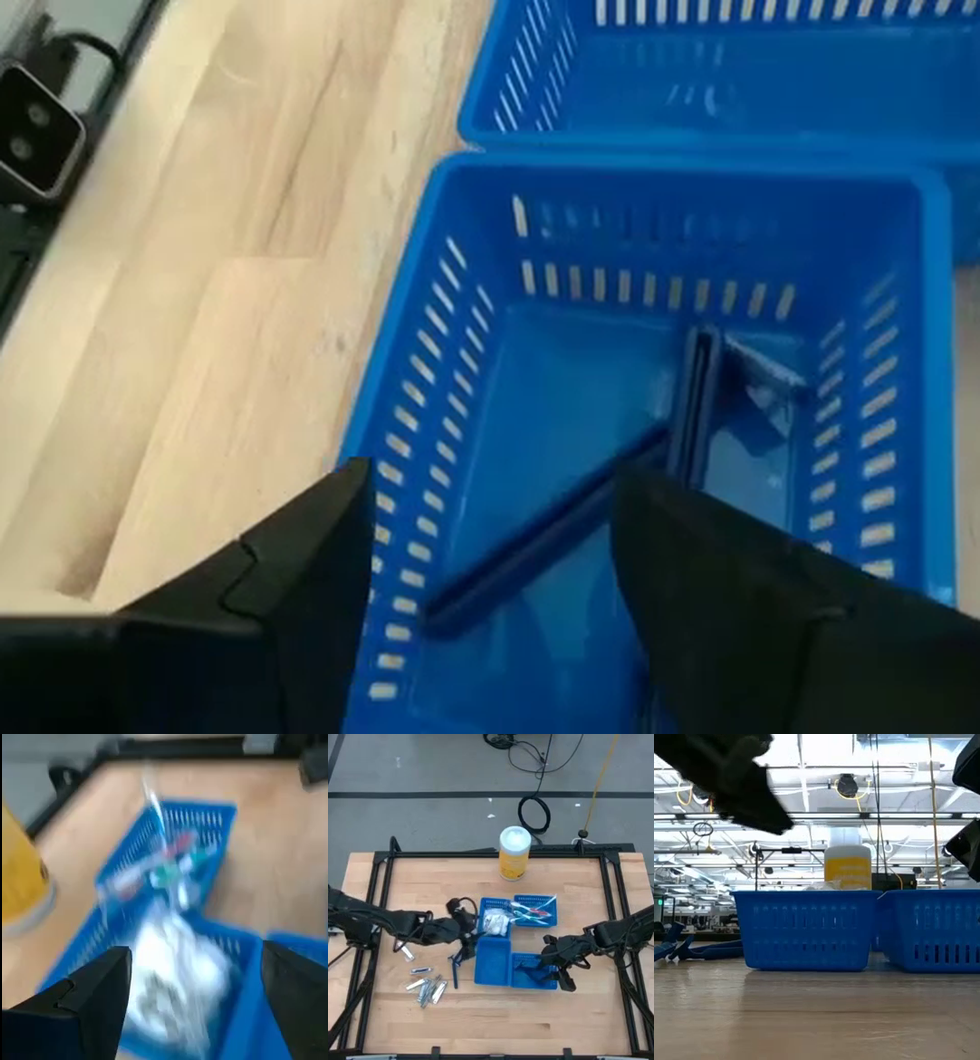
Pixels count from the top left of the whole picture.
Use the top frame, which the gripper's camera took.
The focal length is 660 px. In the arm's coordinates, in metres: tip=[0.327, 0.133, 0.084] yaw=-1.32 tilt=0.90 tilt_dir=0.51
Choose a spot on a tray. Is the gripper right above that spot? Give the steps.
Tray: pixel (442, 368)
Where the gripper would land: (550, 563)
Offset right in the image ≈ -0.019 m
Offset up in the image ≈ 0.045 m
Image right, in the arm's axes = (cos(yaw), sin(yaw)) = (cos(-1.32), sin(-1.32)) = (0.248, -0.969)
Image up, in the arm's axes = (-sin(yaw), cos(yaw)) = (0.969, 0.248)
Move = offset right * image right + offset up * image up = -0.019 * (0.248, -0.969) + 0.045 * (0.969, 0.248) = (0.039, 0.030) m
New position = tip + move = (0.327, 0.133) + (0.039, 0.030) = (0.366, 0.163) m
Length of the move = sqrt(0.039^2 + 0.030^2) = 0.049 m
Lined up (within 0.02 m)? 0.049 >= 0.02, so no
